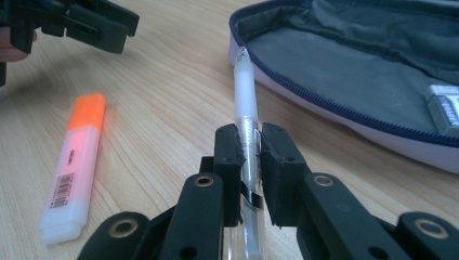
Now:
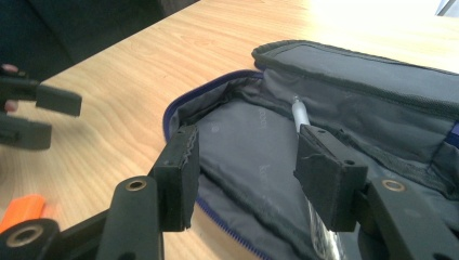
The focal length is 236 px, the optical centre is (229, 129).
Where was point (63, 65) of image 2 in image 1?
hidden
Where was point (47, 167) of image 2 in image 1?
[98, 79]
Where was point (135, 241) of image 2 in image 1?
on the gripper
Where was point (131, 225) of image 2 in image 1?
on the gripper
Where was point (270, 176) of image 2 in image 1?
[326, 82]
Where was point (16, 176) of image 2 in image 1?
[69, 86]
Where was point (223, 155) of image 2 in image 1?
[280, 66]
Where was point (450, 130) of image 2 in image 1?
out of view
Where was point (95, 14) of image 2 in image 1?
out of view
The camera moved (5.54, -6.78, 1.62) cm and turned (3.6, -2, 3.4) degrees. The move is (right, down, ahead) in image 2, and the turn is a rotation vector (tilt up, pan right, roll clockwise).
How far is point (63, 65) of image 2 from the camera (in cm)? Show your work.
Same point in image 1: hidden, so can't triangulate
Depth by eye ≈ 97.3 cm
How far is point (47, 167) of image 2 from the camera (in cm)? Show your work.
Same point in image 1: (98, 79)
Lens distortion: small
With the camera's turn undone = (98, 79) rotated by (-3.6, 2, -3.4) degrees = (108, 102)
Shift in y = 102 - 167 = -65 px
Pixels from centre = 102 - 129 = -27 px
Depth = (focal length * move down - pixels from centre * move ahead) / shift = (236 * (-6.78) - (-27) * 1.62) / (-65) = (-1600.08 - (-43.74)) / (-65) = -1556.34 / (-65) = 23.9 cm
